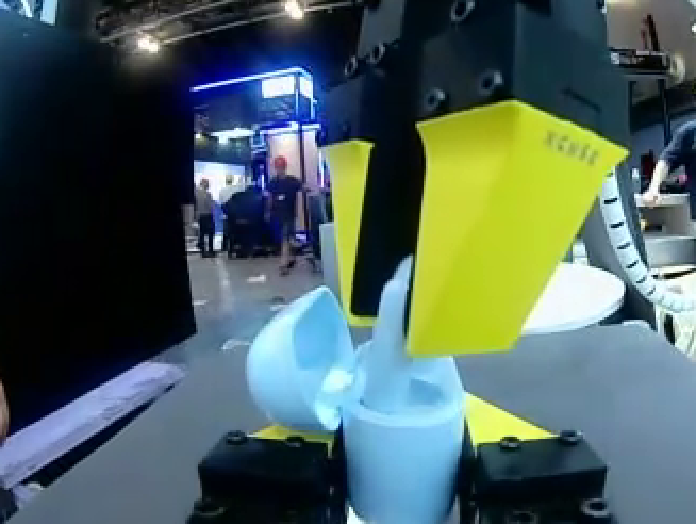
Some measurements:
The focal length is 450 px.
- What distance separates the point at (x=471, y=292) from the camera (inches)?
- 2.5 inches
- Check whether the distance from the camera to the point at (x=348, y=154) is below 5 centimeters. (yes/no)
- no
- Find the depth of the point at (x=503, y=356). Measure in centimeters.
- 58.0 centimeters
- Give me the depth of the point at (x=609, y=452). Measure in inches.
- 12.3 inches
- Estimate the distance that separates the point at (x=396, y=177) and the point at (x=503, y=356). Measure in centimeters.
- 56.2 centimeters
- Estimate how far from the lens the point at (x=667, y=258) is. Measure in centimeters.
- 206.2 centimeters
